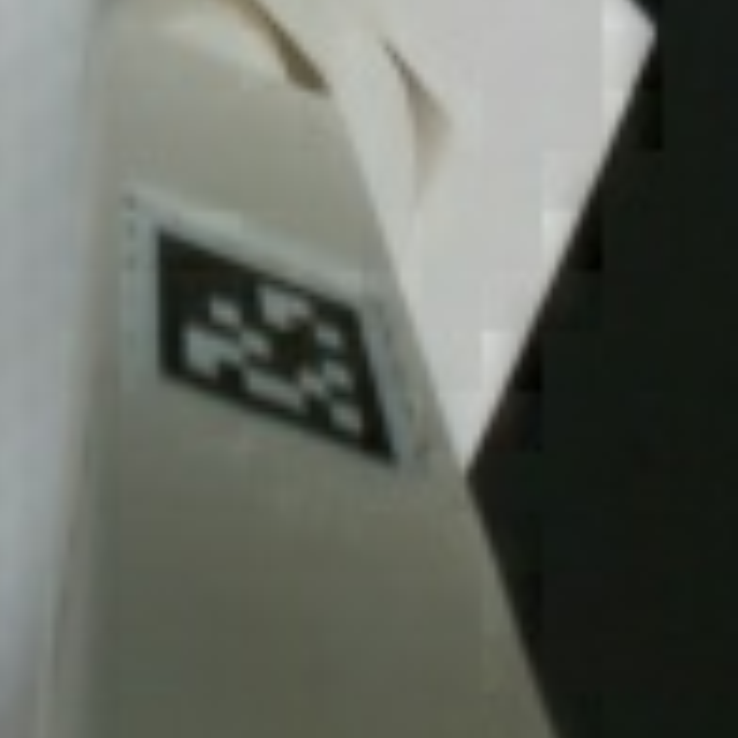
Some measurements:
### Less than 10 inches from the camera: is that where point (18, 3) is? (yes/no)
Yes

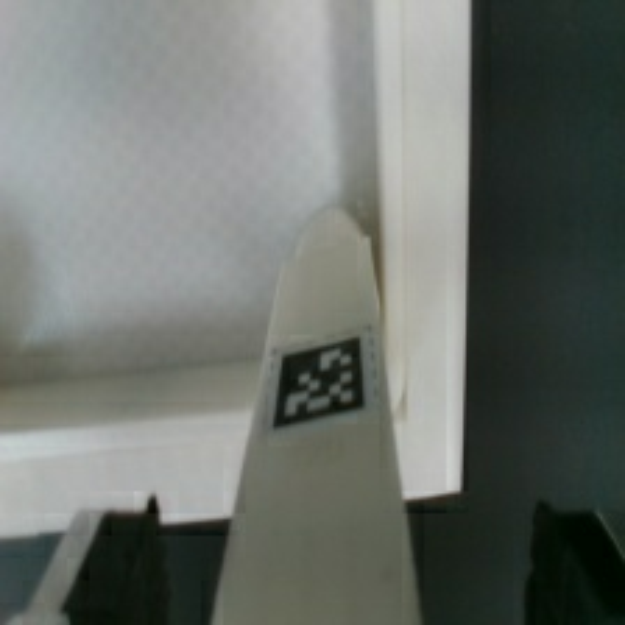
### Less than 10 inches from the camera: is that where point (361, 129) is? (yes/no)
Yes

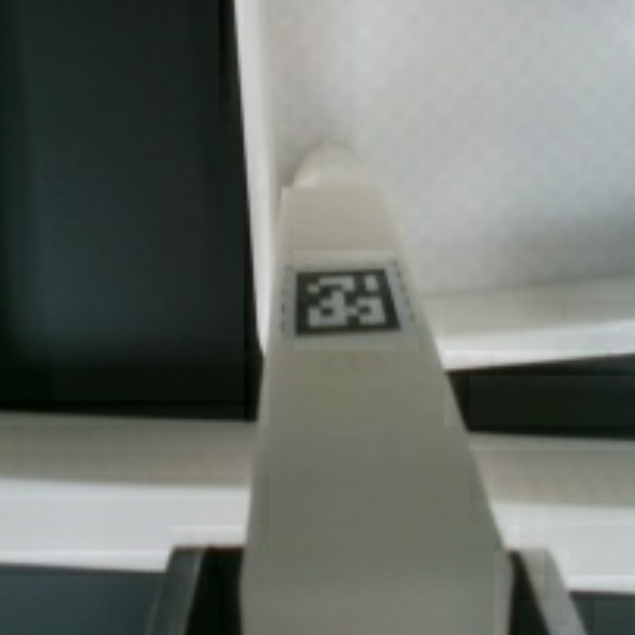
### Less than 10 inches from the camera: is that where point (57, 170) is? (yes/no)
Yes

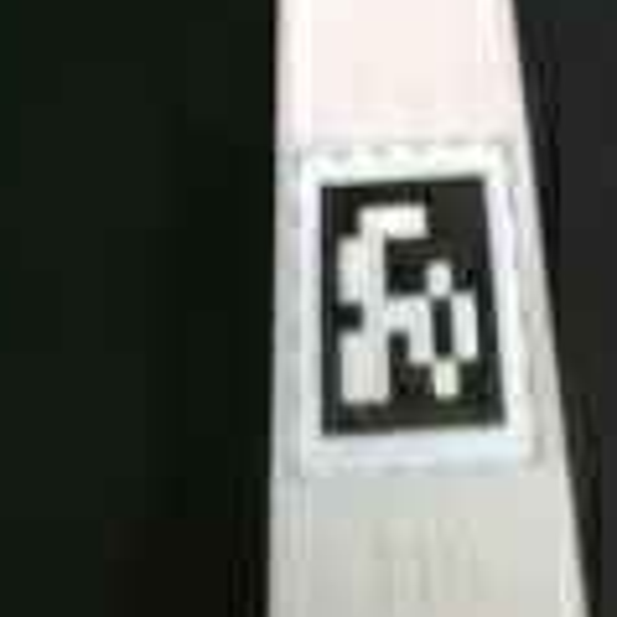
### Less than 2 inches from the camera: is that where point (324, 225) is? (yes/no)
No

